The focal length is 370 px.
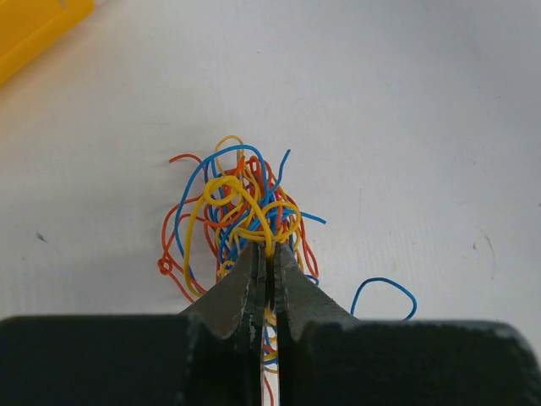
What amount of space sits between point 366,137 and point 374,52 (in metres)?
0.07

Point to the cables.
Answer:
(238,211)

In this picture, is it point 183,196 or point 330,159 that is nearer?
point 183,196

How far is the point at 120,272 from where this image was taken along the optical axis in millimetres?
212

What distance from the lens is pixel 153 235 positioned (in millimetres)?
220

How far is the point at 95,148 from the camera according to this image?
0.715 ft

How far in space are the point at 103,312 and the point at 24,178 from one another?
8.7cm

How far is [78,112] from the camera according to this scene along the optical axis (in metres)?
0.22

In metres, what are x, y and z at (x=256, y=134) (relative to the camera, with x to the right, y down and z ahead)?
(-0.009, -0.046, 0.249)

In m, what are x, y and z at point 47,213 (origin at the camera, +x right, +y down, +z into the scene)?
(-0.125, 0.006, 0.206)

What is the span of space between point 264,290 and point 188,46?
0.20 meters

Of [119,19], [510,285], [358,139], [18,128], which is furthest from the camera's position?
[510,285]

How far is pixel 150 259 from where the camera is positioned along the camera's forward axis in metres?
0.22

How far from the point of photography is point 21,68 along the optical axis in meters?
0.21

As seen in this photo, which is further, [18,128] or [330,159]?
[330,159]

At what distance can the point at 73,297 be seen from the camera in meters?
0.20

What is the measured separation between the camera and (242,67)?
25.3cm

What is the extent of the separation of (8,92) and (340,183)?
0.21 metres
